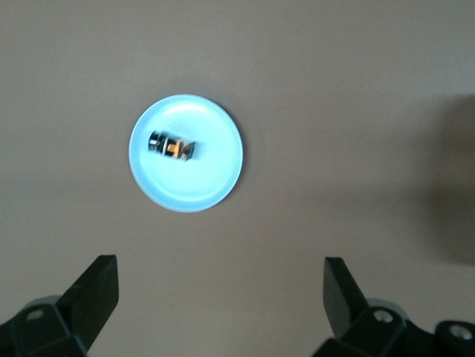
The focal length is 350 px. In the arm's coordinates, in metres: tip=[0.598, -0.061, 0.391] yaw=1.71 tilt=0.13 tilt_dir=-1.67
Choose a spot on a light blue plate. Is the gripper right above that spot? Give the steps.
Light blue plate: at (190, 187)
Spot straight below the gripper: (268, 168)
Offset right in the picture ≈ -0.127 m
Offset up in the picture ≈ -0.030 m
Picture right, in the arm's axes = (cos(yaw), sin(yaw)) = (cos(1.71), sin(1.71)) = (-0.139, 0.990)
Picture up, in the arm's axes = (-sin(yaw), cos(yaw)) = (-0.990, -0.139)
Move = offset right × picture right + offset up × picture up = -0.127 × (-0.139, 0.990) + (-0.030) × (-0.990, -0.139) = (0.047, -0.122) m
Goal = tip + move = (0.598, -0.061) + (0.047, -0.122) = (0.645, -0.183) m
Length of the move = √(0.047² + (-0.122)²) = 0.131 m
Lined up (within 0.02 m)? 0.131 ≥ 0.02, so no
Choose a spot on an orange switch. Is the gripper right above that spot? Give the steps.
Orange switch: at (174, 146)
Spot straight below the gripper: (268, 168)
Offset right in the picture ≈ -0.142 m
Offset up in the picture ≈ 0.039 m
Picture right, in the arm's axes = (cos(yaw), sin(yaw)) = (cos(1.71), sin(1.71)) = (-0.139, 0.990)
Picture up, in the arm's axes = (-sin(yaw), cos(yaw)) = (-0.990, -0.139)
Move = offset right × picture right + offset up × picture up = -0.142 × (-0.139, 0.990) + 0.039 × (-0.990, -0.139) = (-0.019, -0.146) m
Goal = tip + move = (0.598, -0.061) + (-0.019, -0.146) = (0.579, -0.207) m
Length of the move = √((-0.019)² + (-0.146)²) = 0.147 m
Lined up (within 0.02 m)? 0.147 ≥ 0.02, so no
